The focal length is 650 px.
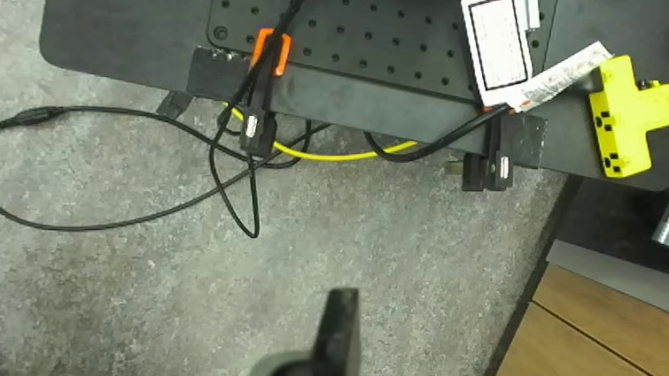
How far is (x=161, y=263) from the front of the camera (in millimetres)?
1390

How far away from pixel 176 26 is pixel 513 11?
305 mm

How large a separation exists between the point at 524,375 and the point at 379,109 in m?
0.725

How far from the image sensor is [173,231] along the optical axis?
1387 millimetres

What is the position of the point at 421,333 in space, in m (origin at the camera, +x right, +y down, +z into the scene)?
(0.188, 0.315, 1.382)

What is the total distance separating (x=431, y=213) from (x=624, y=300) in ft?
1.716

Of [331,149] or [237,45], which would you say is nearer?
[237,45]

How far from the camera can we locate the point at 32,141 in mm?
1380

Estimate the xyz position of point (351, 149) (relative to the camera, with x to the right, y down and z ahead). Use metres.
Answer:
(0.037, -0.080, 1.356)

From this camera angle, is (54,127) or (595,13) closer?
(595,13)

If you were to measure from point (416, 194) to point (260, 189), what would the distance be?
328 mm

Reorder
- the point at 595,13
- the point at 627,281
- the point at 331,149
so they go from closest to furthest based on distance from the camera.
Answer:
the point at 595,13 < the point at 627,281 < the point at 331,149

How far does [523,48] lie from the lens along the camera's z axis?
0.574 metres

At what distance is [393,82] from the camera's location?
1.996ft

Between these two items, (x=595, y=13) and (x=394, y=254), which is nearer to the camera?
(x=595, y=13)

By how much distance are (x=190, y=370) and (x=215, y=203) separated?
1.188 feet

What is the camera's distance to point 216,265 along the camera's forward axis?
1.390 meters

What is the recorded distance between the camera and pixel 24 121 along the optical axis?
137.4 centimetres

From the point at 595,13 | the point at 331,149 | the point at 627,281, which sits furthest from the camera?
the point at 331,149

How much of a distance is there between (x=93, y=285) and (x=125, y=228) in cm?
13.6

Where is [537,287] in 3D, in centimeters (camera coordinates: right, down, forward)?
(40.0, 19.7, 124.1)

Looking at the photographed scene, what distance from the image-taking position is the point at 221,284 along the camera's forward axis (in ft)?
4.565

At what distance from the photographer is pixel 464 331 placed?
1.378 meters
